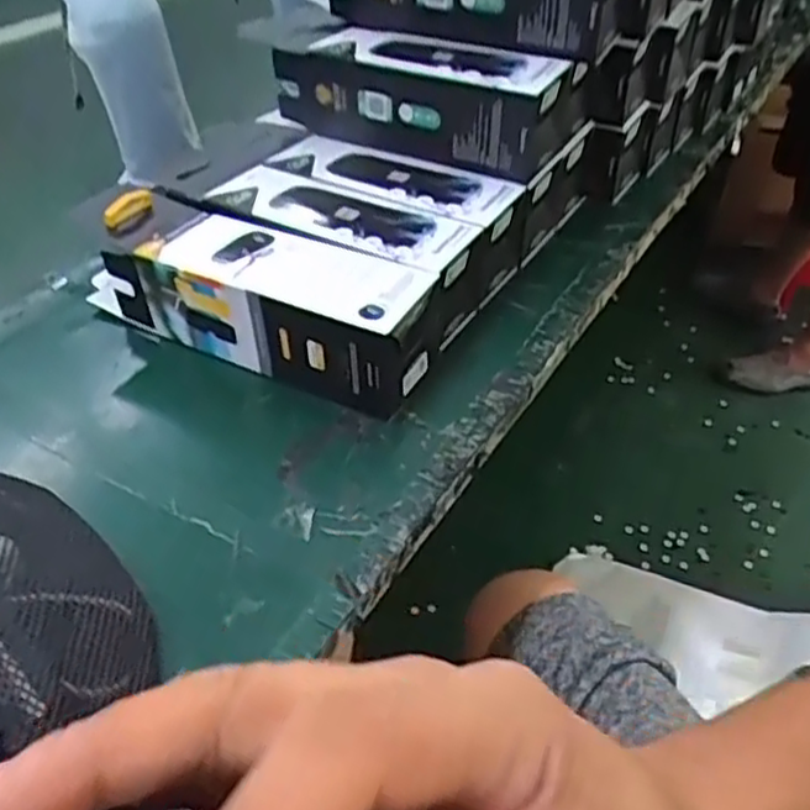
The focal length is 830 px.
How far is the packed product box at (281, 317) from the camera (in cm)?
59.7
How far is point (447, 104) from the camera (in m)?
0.665
